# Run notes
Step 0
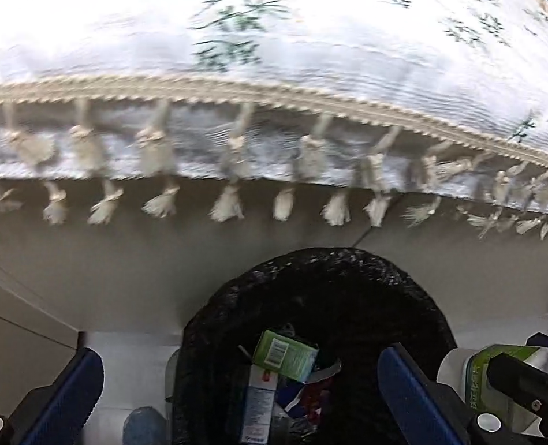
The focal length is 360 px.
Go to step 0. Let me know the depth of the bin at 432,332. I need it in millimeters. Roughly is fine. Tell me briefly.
321 millimeters, roughly.

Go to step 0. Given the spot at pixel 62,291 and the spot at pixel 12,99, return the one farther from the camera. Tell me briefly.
The farther one is the spot at pixel 62,291.

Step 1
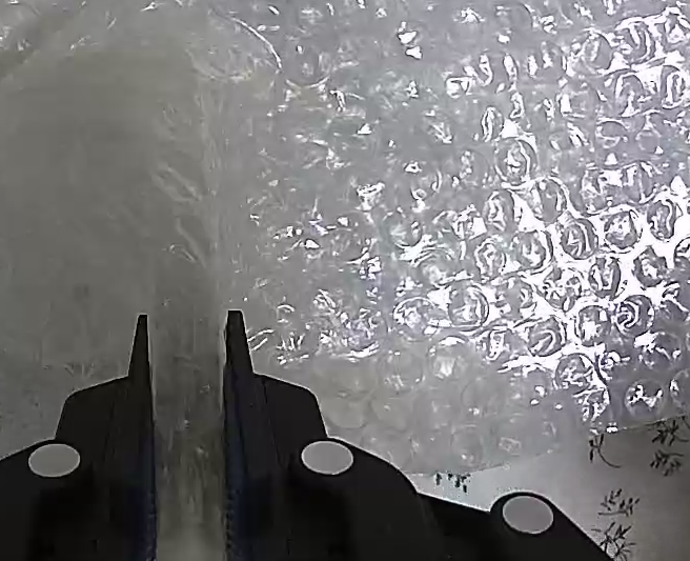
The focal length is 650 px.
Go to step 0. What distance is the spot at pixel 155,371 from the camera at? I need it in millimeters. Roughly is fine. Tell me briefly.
792 millimeters from the camera.

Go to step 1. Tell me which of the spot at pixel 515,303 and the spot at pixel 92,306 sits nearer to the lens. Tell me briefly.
I'd say the spot at pixel 92,306.

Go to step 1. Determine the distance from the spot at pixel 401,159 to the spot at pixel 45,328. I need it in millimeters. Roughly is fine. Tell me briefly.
Roughly 86 millimeters in a straight line.

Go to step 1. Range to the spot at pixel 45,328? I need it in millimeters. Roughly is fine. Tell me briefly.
The camera is 126 millimeters from the spot at pixel 45,328.

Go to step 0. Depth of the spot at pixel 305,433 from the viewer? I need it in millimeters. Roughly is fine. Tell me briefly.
Its depth is about 426 millimeters.

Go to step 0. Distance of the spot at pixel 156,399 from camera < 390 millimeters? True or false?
False.

